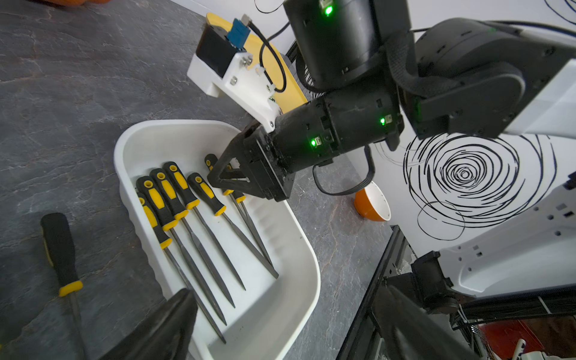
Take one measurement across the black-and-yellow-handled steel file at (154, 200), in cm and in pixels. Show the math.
True span ≈ 6.2 cm
Edges: (141, 177), (171, 228)
Span in pixels = √((171 − 141)² + (228 − 177)²) = 59 px
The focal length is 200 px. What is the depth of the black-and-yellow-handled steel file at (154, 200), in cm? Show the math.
Depth = focal length × true span / span in pixels = 200 × 6.2 / 59 = 21.0 cm
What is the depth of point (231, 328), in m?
0.220
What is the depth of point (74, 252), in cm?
16.2
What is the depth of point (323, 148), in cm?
18.1
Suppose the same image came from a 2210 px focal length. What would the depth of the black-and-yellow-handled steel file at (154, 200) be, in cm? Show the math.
Depth = focal length × true span / span in pixels = 2210 × 6.2 / 59 = 232.2 cm
